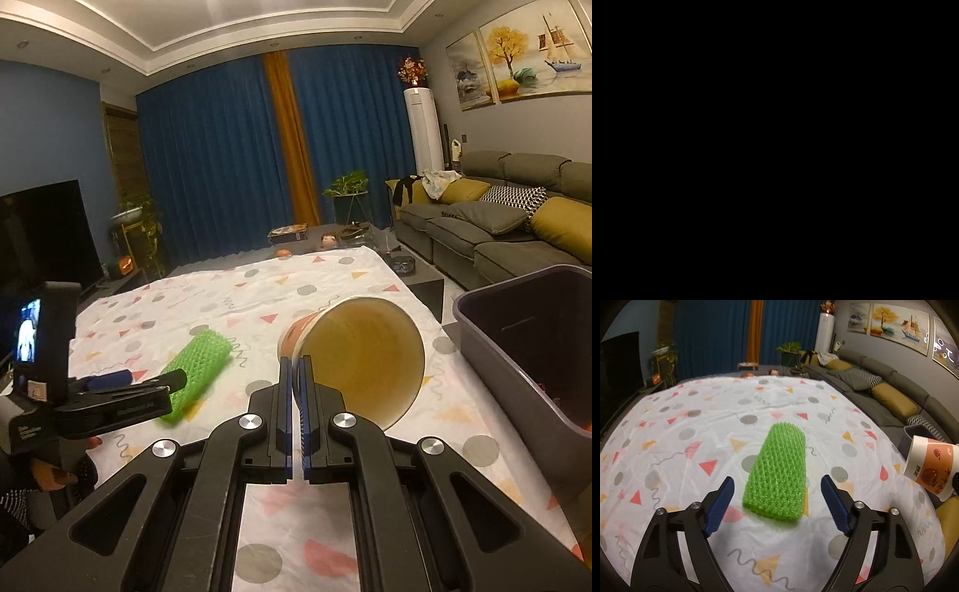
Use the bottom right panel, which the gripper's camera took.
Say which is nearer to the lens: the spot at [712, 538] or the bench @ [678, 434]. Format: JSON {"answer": "spot at [712, 538]"}
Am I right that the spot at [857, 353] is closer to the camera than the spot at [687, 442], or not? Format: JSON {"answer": false}
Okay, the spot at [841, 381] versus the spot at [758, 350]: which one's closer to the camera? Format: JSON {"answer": "spot at [841, 381]"}
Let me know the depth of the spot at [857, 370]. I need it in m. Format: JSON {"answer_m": 1.66}
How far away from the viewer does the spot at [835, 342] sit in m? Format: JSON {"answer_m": 2.35}
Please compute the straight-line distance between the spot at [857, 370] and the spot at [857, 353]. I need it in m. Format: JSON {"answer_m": 0.51}
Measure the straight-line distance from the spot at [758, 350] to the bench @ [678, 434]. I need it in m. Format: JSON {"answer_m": 2.97}
